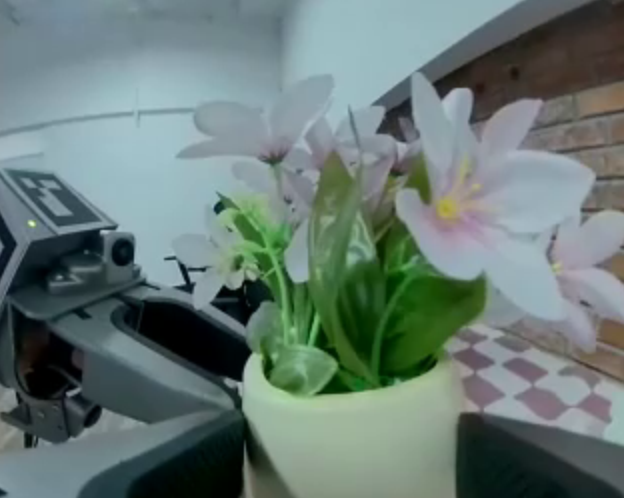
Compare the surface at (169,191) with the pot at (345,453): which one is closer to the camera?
the pot at (345,453)
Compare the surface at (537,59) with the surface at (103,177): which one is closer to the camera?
the surface at (537,59)
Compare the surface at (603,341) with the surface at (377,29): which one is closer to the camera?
the surface at (603,341)
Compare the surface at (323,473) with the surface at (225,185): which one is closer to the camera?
the surface at (323,473)
